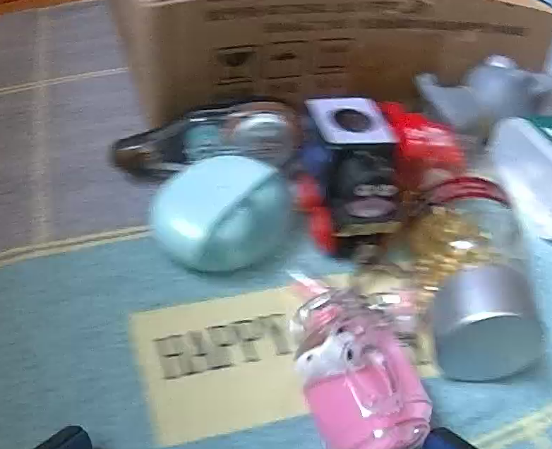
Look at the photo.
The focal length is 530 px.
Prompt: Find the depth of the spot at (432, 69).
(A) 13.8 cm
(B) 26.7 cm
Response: (B) 26.7 cm

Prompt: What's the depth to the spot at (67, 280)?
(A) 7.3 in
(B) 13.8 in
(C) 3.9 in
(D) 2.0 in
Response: (A) 7.3 in

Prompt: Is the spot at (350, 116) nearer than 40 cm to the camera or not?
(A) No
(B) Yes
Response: (B) Yes

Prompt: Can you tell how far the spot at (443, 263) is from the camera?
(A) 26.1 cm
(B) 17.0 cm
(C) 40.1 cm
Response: (B) 17.0 cm

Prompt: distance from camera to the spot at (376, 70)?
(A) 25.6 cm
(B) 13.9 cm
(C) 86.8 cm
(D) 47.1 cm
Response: (A) 25.6 cm

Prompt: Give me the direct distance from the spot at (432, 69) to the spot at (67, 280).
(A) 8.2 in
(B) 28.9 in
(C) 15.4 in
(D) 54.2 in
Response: (A) 8.2 in

